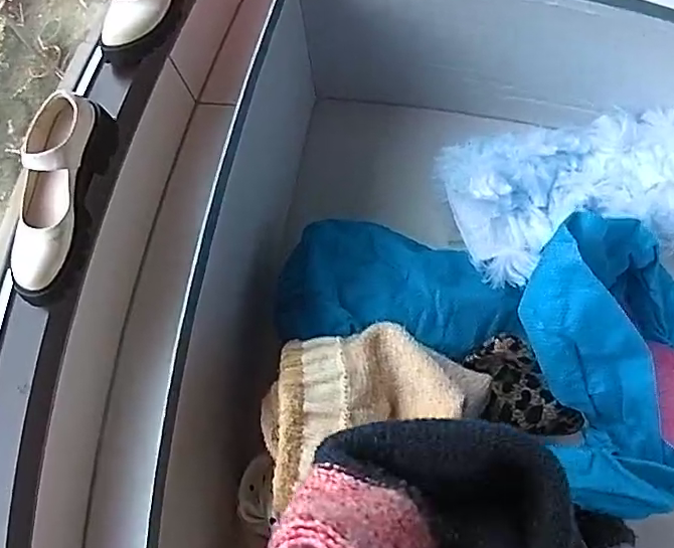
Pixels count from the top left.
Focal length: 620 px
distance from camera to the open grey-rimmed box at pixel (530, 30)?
23.1 centimetres.
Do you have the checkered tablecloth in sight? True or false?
False.
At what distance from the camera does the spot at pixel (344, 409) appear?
17.5 centimetres.
